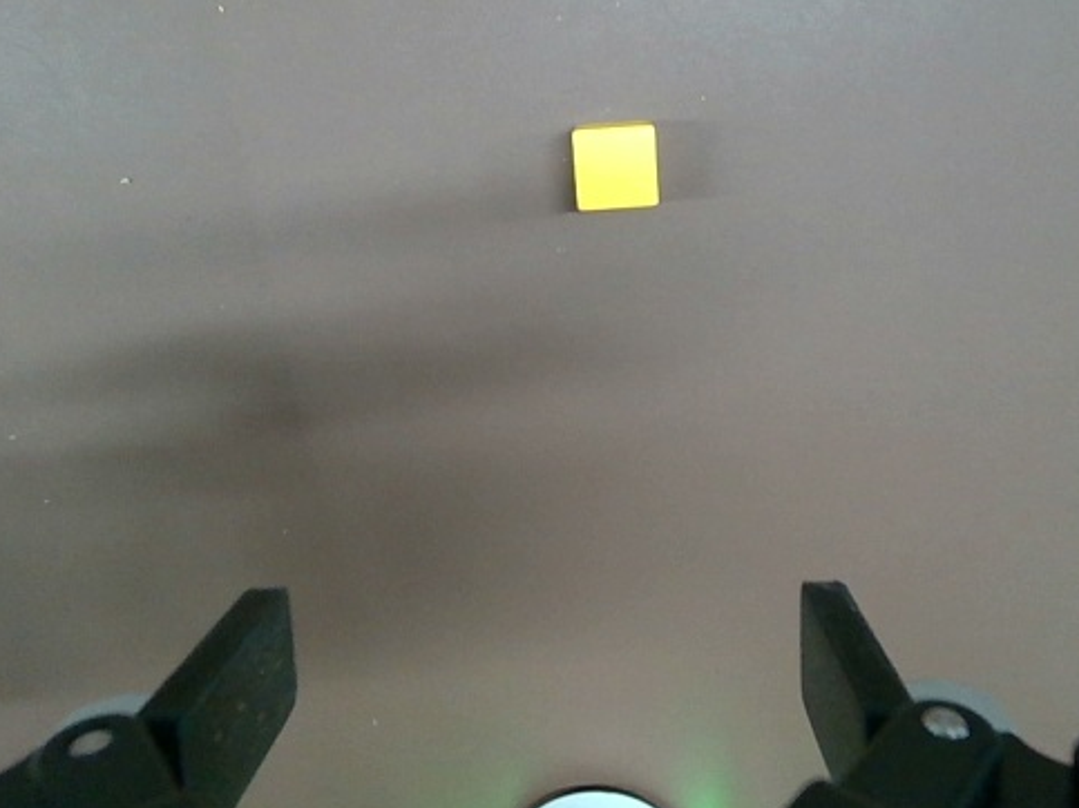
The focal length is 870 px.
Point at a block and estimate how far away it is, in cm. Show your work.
Location: (615, 157)
Edges: (612, 123), (619, 207)
Apparent size = √((619 - 612)² + (207 - 123)²) = 84 px
Physical size ≈ 5.3 cm
Depth = focal length × physical size / apparent size = 870 × 5.3 / 84 = 54.9 cm
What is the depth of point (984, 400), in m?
0.607
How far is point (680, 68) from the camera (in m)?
0.555
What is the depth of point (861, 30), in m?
0.547
